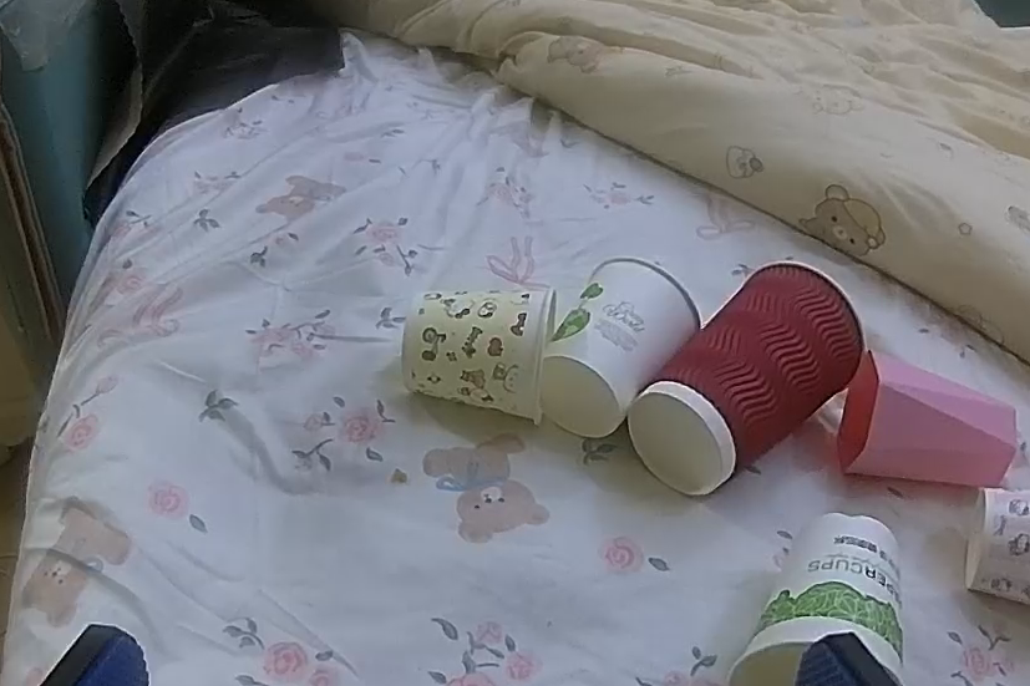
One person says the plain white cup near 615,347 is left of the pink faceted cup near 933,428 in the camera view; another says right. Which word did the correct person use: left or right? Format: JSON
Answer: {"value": "left"}
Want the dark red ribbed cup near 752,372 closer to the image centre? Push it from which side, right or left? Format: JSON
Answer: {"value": "right"}
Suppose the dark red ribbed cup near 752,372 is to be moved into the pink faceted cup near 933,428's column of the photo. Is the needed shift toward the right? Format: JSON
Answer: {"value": "yes"}
